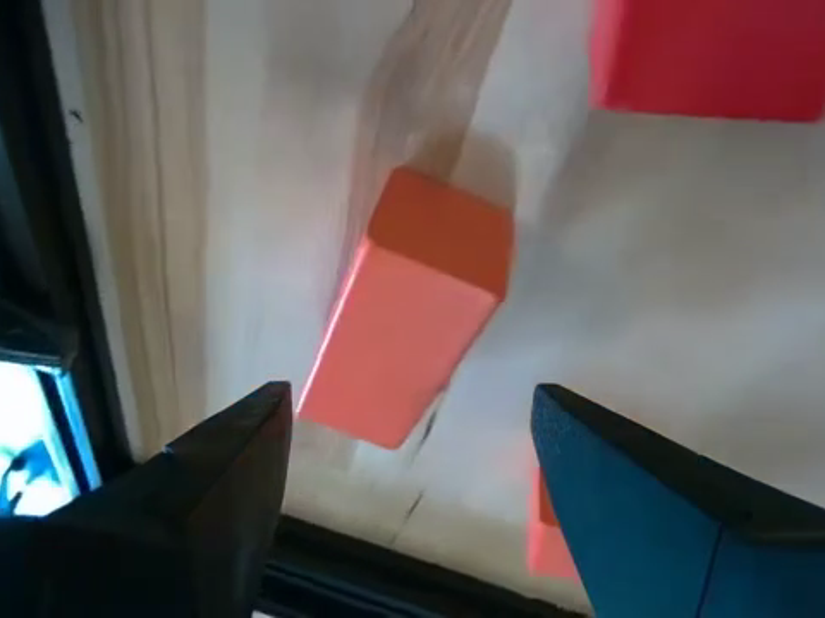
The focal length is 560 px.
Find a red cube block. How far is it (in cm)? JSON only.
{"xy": [727, 50], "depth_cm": 6.9}
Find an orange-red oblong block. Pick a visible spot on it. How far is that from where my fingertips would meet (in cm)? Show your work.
Where the fingertips would meet: pixel (423, 411), depth ≈ 11.0 cm
Orange-red oblong block: pixel (409, 309), depth ≈ 10.7 cm
Forward = object depth - fingertip depth = 10.7 - 11.0 = -0.3 cm
Right of the fingertips ≈ -0.3 cm
Down from the fingertips ≈ -2.0 cm
Straight-line distance = √(forward² + right² + down²) = √((-0.3)² + (-0.3)² + (-2.0)²) = 2.0 cm
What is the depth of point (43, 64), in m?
0.12
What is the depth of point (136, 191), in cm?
14.5
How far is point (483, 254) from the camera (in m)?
0.11
